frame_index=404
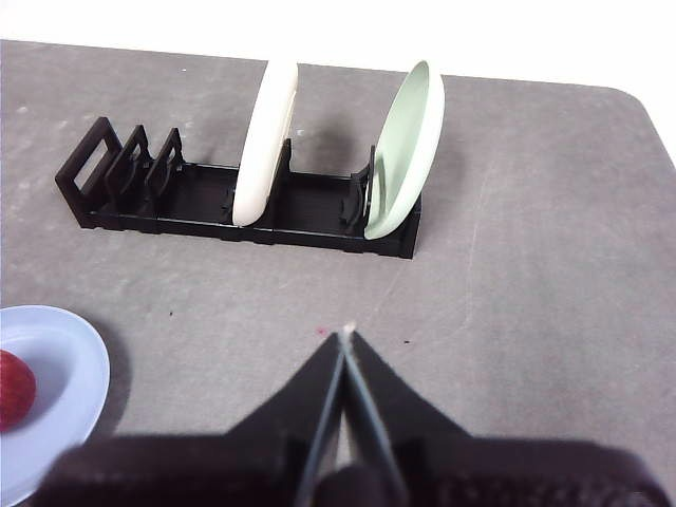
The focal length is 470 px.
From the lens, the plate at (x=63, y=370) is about 17.9 inches away.
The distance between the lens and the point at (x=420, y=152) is 17.3 inches.
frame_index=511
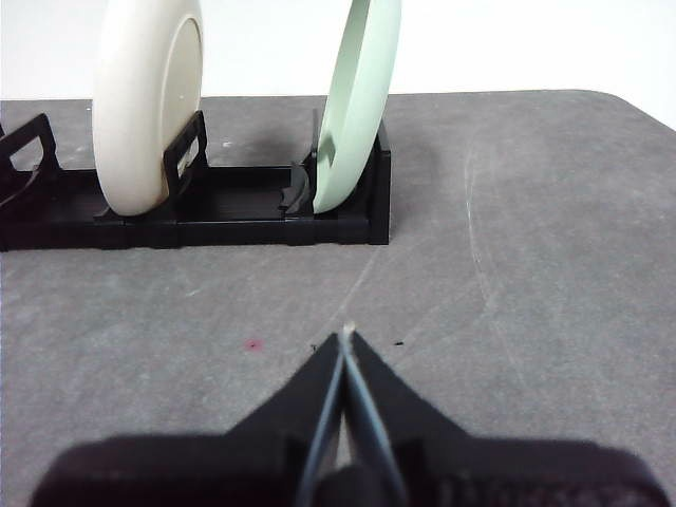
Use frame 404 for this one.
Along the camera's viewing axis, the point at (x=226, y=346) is 18.9 inches out.
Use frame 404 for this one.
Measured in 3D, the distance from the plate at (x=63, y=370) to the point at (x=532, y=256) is 20.4 inches.
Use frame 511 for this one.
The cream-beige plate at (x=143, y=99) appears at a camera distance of 11.9 inches.
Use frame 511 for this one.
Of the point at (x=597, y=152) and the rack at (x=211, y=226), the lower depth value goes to the rack at (x=211, y=226).
